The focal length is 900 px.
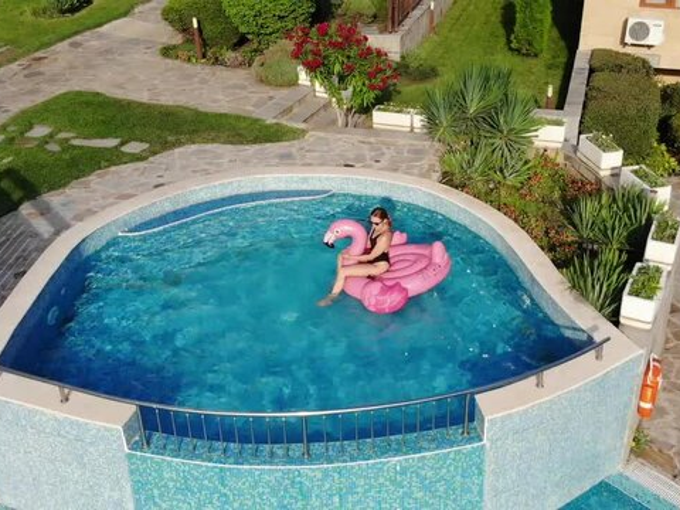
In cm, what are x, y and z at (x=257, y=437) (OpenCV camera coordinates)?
(-100, 221, 1099)

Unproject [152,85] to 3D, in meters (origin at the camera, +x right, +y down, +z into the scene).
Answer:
(-4.59, -4.15, 22.27)

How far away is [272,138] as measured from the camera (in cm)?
1903

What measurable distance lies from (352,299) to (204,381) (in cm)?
278

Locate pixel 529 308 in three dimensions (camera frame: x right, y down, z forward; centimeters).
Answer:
(283, 79, 1335)

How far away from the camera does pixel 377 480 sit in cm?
1008

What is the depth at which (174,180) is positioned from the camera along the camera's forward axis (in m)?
17.2

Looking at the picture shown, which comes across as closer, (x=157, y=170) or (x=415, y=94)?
(x=157, y=170)

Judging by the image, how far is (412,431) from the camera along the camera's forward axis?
430 inches

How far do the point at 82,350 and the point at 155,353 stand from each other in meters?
1.03

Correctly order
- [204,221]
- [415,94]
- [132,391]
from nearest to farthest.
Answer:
[132,391], [204,221], [415,94]

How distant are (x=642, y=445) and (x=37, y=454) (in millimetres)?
7484

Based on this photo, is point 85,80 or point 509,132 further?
point 85,80

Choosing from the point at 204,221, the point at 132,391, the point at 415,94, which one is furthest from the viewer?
the point at 415,94

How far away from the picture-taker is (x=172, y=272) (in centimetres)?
1493

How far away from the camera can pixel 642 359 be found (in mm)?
10994

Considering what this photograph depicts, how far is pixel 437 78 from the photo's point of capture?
2366cm

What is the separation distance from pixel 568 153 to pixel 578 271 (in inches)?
195

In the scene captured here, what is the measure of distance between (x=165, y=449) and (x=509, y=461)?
12.8 ft

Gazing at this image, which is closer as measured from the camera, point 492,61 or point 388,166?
point 388,166

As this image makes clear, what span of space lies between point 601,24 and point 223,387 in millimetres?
14810

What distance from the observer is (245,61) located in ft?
77.3

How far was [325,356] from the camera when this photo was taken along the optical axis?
1288 cm
